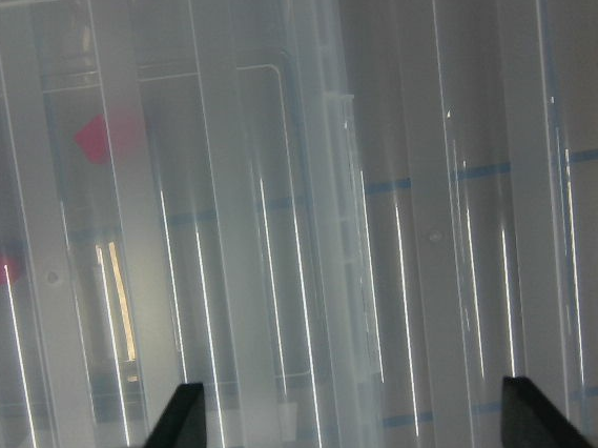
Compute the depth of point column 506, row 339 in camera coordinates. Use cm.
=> around 31.3 centimetres
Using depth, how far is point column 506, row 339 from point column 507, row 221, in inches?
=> around 3.0 inches
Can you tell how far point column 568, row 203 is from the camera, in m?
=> around 0.301 metres
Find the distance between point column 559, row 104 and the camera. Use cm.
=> around 29.4 centimetres
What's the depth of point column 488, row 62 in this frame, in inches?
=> around 11.5 inches
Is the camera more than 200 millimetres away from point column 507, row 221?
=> yes
